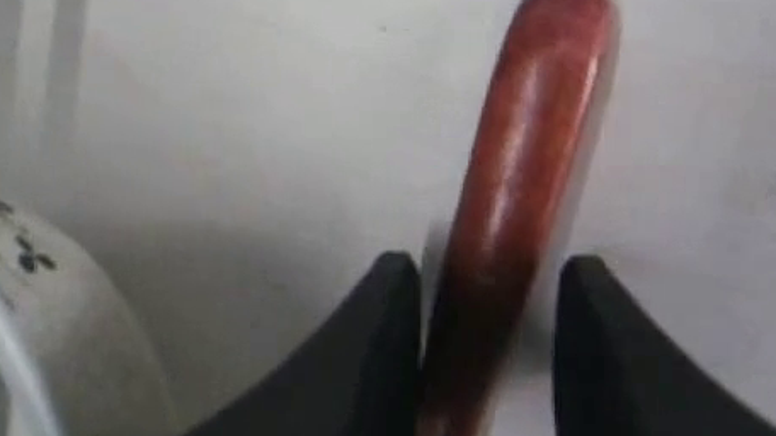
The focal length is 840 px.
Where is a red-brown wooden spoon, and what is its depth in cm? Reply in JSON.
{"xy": [553, 60], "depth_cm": 11.9}
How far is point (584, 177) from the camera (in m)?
0.13
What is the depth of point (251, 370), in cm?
14.2
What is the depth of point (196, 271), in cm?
14.4
